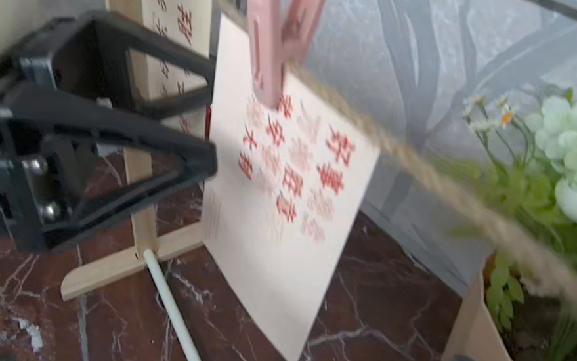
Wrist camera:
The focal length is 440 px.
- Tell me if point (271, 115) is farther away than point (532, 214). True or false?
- false
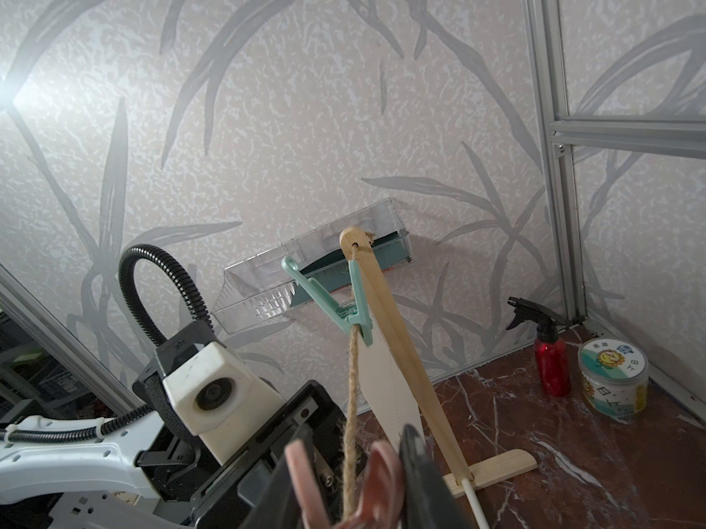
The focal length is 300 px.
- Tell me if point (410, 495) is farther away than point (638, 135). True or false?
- false
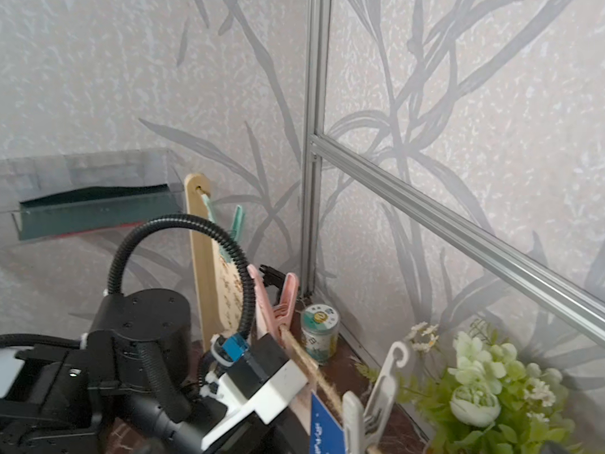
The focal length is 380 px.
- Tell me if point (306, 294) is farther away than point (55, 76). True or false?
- true
